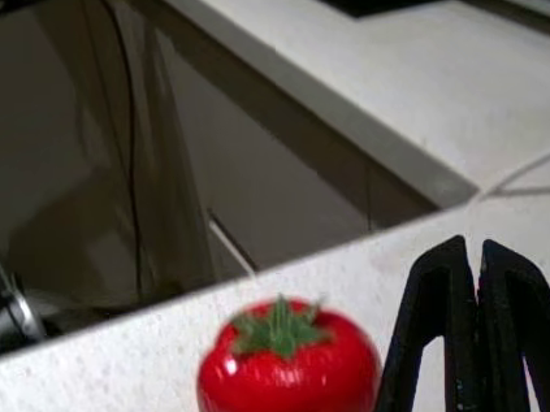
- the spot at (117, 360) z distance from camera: 43.8 cm
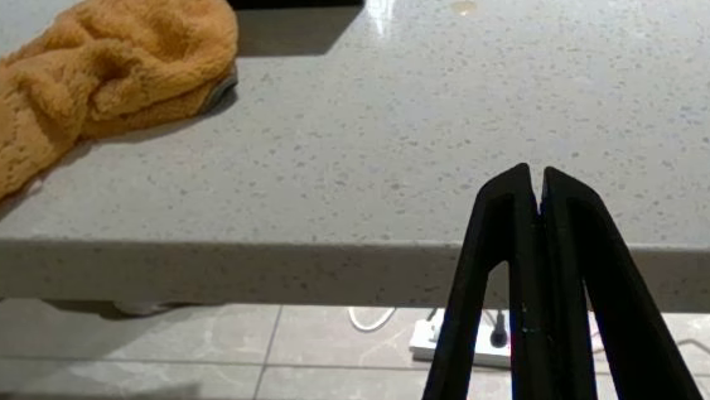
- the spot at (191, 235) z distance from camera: 33.3 cm
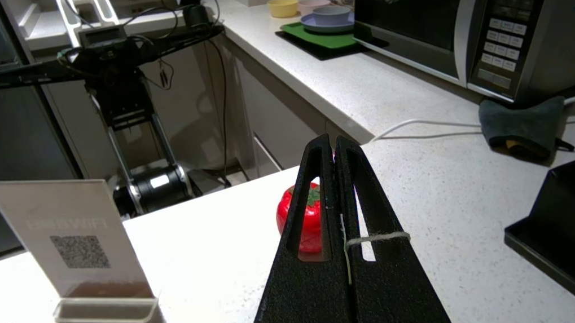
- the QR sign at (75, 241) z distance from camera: 33.2 cm
